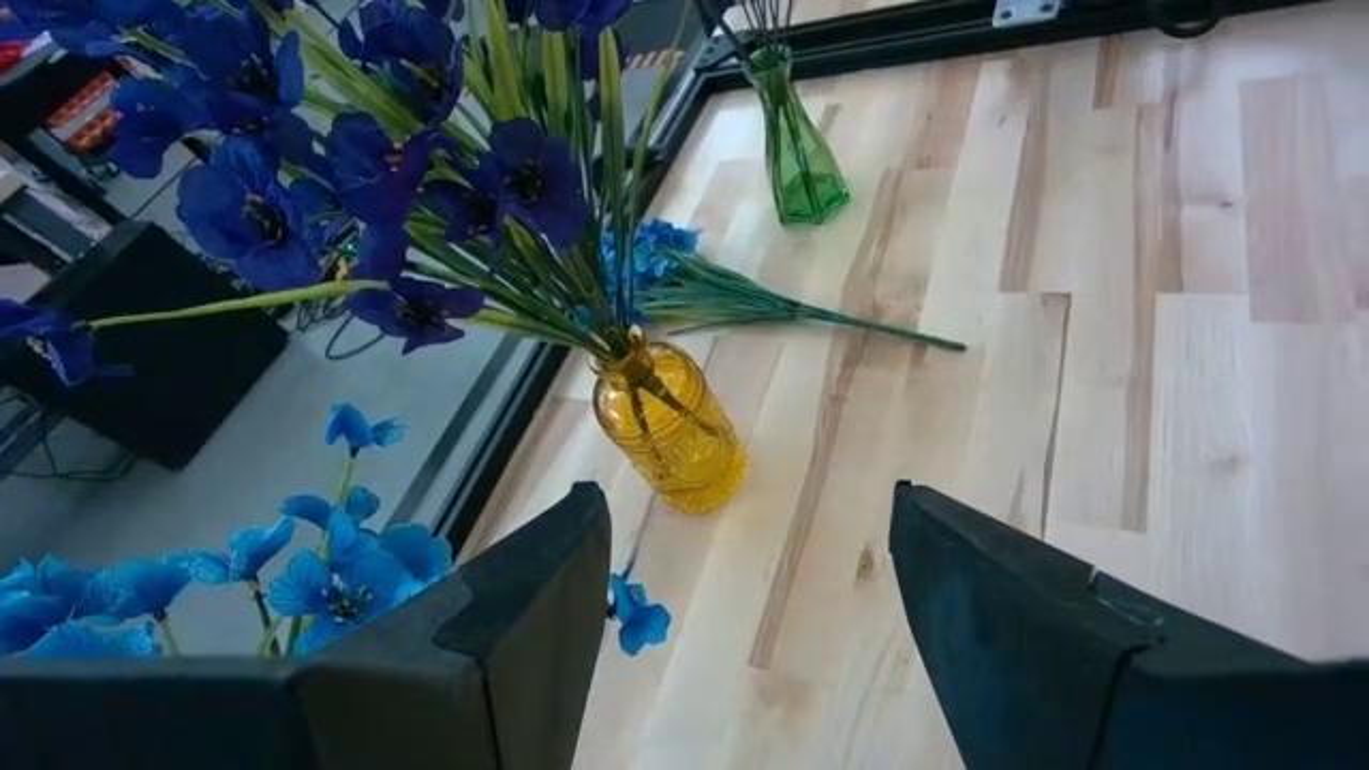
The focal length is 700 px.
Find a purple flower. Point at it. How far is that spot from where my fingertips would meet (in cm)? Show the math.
Where the fingertips would meet: pixel (755, 512), depth ≈ 11.0 cm
Purple flower: pixel (411, 311), depth ≈ 18.8 cm
Forward = object depth − fingertip depth = 18.8 − 11.0 = 7.8 cm
Right of the fingertips ≈ -8.6 cm
Down from the fingertips ≈ -4.1 cm
Total distance = √(forward² + right² + down²) = √(7.8² + (-8.6)² + (-4.1)²) = 12.3 cm
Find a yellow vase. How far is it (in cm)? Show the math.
Location: (657, 409)
Opposite edges: (630, 458), (708, 391)
Apparent size = √((708 − 630)² + (458 − 391)²) = 103 px
Real size ≈ 5.8 cm
Distance from the camera = focal length × real size / apparent size = 700 × 5.8 / 103 = 39.4 cm
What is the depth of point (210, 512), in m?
2.10
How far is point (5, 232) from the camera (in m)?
2.21
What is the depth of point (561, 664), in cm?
7.9
